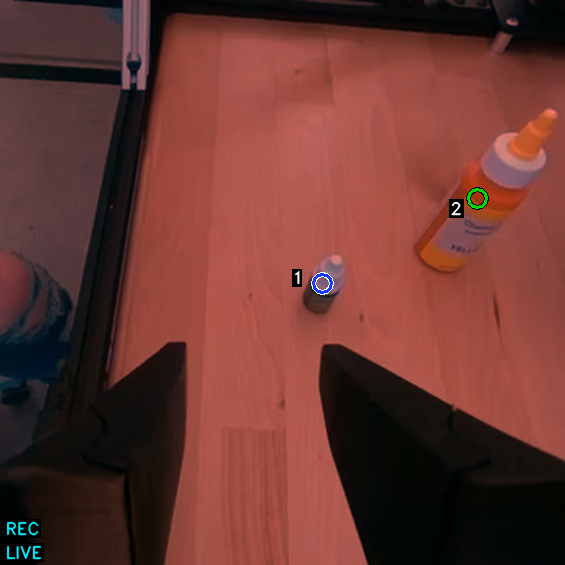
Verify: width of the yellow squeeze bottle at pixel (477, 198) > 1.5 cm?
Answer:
yep
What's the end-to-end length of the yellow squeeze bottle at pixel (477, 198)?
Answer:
approx. 11.8 cm
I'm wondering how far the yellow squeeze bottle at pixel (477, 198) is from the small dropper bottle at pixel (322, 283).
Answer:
approx. 9.6 cm
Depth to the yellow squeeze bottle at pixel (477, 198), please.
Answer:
approx. 27.8 cm
